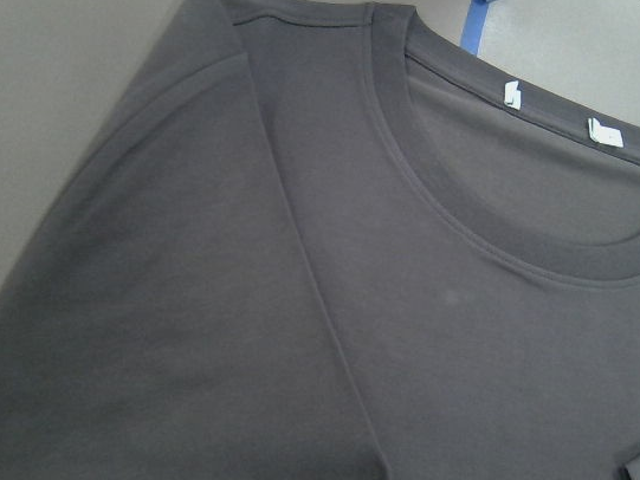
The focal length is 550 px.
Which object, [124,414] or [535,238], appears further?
[535,238]

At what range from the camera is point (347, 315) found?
216 mm

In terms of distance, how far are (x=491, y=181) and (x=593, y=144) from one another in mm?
68

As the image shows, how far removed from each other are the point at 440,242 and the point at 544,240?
54mm

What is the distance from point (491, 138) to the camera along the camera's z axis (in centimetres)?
26.6

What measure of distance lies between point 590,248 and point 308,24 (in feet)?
0.56

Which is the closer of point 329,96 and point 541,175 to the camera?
point 329,96

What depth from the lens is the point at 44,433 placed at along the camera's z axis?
17.3cm

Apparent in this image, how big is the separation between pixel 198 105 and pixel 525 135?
15.8 centimetres

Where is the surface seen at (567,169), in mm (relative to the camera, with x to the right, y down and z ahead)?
(122, -35, 273)

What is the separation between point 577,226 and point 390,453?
5.63 inches

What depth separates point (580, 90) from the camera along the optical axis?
11.55 inches

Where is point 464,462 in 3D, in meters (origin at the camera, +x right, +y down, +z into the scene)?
(0.055, 0.085, 0.209)

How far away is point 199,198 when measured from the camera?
21.4cm

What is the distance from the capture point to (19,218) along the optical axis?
0.634 feet

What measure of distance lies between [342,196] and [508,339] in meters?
0.09

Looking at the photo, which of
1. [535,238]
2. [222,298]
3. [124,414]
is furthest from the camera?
[535,238]

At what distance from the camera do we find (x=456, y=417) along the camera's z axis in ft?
0.70

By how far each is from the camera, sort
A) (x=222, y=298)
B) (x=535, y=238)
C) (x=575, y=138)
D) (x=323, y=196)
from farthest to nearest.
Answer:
1. (x=575, y=138)
2. (x=535, y=238)
3. (x=323, y=196)
4. (x=222, y=298)

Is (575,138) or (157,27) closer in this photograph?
(157,27)

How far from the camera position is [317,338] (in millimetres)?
209

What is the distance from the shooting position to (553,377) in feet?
0.77

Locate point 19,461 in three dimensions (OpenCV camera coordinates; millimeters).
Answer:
(-93, 69, 168)
